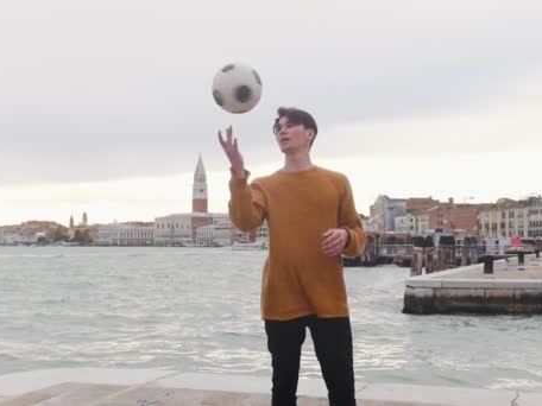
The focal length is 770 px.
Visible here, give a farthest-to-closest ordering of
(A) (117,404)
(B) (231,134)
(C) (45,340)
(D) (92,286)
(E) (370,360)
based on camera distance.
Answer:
(D) (92,286), (C) (45,340), (E) (370,360), (A) (117,404), (B) (231,134)

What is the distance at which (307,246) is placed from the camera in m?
3.38

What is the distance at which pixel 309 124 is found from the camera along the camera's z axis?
3632 millimetres

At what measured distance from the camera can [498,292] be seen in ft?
67.1

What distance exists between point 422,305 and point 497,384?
10.4 meters

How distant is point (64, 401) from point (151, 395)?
0.54 metres

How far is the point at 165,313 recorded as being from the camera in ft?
83.8

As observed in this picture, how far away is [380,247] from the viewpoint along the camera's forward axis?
78.8 m

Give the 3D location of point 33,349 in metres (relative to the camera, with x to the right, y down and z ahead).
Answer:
(-5.40, 3.35, 17.67)

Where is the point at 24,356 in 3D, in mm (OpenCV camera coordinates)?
(-5267, 3290, 16574)

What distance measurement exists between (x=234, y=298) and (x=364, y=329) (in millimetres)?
13313

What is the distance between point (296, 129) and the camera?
3588 mm

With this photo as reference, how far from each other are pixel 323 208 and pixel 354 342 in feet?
44.3

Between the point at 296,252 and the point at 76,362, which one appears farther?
the point at 76,362

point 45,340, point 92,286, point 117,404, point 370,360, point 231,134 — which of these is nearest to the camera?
point 231,134

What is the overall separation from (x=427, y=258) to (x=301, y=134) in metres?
41.5

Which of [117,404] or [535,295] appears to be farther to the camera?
[535,295]

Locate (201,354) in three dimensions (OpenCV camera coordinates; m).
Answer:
(-1.42, 3.10, 15.72)

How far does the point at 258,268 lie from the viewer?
70.8 meters

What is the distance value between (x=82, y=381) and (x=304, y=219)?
9.26 feet

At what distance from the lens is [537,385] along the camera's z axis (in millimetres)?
10909

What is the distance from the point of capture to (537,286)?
20366 millimetres

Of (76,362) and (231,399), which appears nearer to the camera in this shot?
(231,399)
